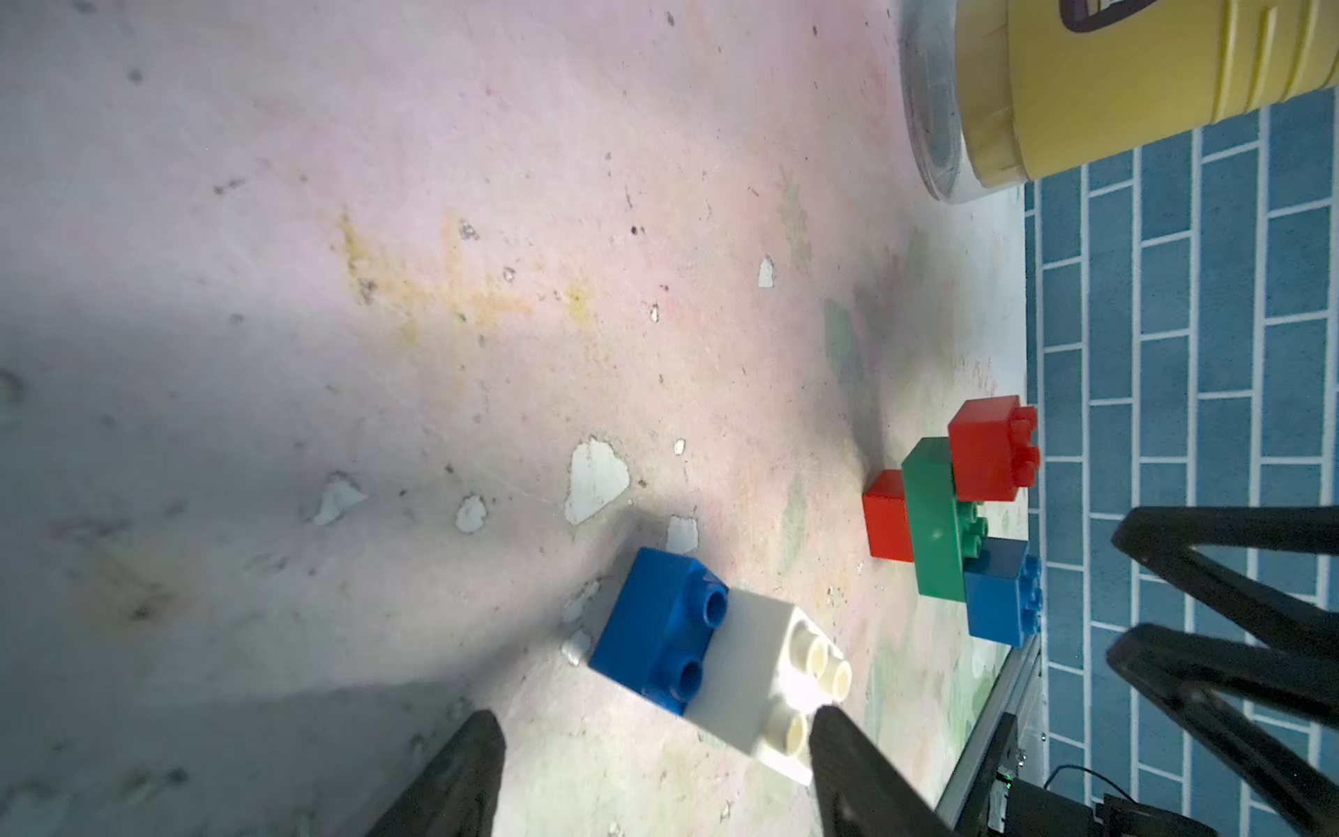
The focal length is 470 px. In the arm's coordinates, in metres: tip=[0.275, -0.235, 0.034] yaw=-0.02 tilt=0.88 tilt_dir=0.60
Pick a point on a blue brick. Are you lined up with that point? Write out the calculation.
Blue brick: at (653, 622)
Going straight down, the gripper lands at: (610, 689)
Offset right in the picture ≈ 0.010 m
Offset up in the picture ≈ 0.012 m
Picture right, in the arm's axes = (cos(yaw), sin(yaw)) = (cos(-0.02), sin(-0.02)) = (1.000, -0.020)
Picture up, in the arm's axes = (-sin(yaw), cos(yaw)) = (0.020, 1.000)
Move = offset right × picture right + offset up × picture up = 0.010 × (1.000, -0.020) + 0.012 × (0.020, 1.000) = (0.010, 0.012) m
Goal = tip + move = (0.275, -0.235) + (0.010, 0.012) = (0.285, -0.223) m
Length of the move = √(0.010² + 0.012²) = 0.016 m
Lined up (within 0.02 m)? 0.016 < 0.02, so yes
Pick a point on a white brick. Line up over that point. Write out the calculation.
White brick: at (761, 653)
Going straight down, the gripper lands at: (610, 689)
Offset right in the picture ≈ 0.024 m
Offset up in the picture ≈ 0.006 m
Picture right, in the arm's axes = (cos(yaw), sin(yaw)) = (cos(-0.02), sin(-0.02)) = (1.000, -0.020)
Picture up, in the arm's axes = (-sin(yaw), cos(yaw)) = (0.020, 1.000)
Move = offset right × picture right + offset up × picture up = 0.024 × (1.000, -0.020) + 0.006 × (0.020, 1.000) = (0.024, 0.006) m
Goal = tip + move = (0.275, -0.235) + (0.024, 0.006) = (0.299, -0.229) m
Length of the move = √(0.024² + 0.006²) = 0.025 m
Lined up before the move (within 0.02 m)? 0.025 ≥ 0.02, so no
